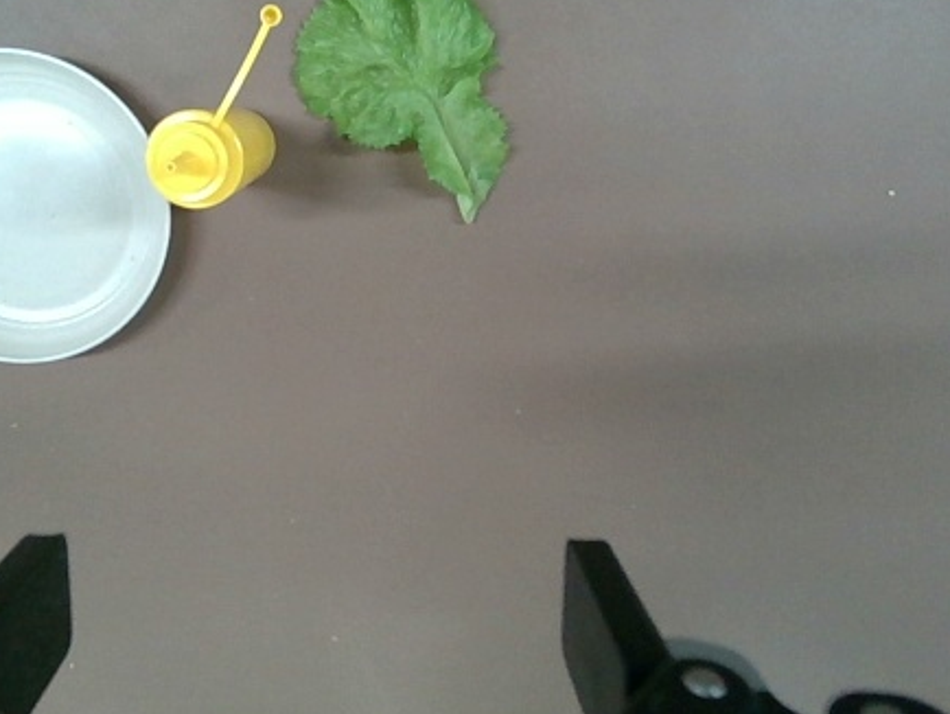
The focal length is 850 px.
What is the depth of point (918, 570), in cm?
59.6
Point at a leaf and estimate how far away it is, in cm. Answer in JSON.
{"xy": [397, 44], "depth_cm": 51.7}
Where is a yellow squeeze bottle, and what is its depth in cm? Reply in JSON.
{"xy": [206, 154], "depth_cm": 40.0}
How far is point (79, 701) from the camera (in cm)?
61.7
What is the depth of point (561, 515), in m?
0.589
